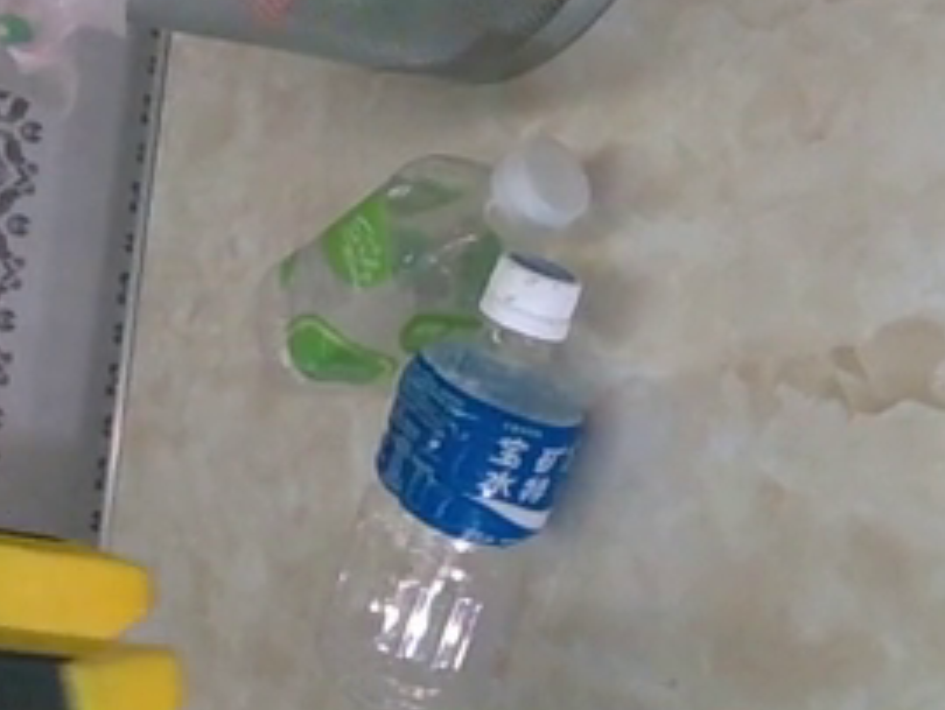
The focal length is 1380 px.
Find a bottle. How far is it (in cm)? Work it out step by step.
Pixel: (488, 417)
Opposite edges: (391, 707), (540, 259)
Size in the image = √((540 - 391)² + (707 - 259)²) = 472 px
Real size ≈ 16.2 cm
Distance = focal length · real size / size in the image = 1380 · 16.2 / 472 = 47.4 cm
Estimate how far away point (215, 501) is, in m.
0.686
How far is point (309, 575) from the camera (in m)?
0.608
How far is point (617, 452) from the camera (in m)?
0.470
